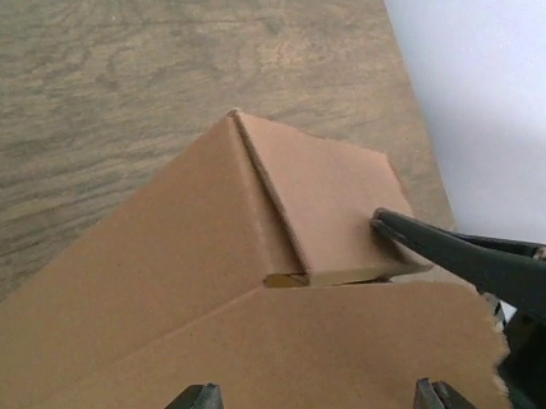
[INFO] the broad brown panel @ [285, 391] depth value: 11 cm
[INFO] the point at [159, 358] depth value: 14 cm
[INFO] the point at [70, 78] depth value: 31 cm
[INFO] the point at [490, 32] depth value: 63 cm
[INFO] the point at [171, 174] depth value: 16 cm
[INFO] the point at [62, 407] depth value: 17 cm
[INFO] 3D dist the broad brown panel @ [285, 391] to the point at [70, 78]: 26 cm
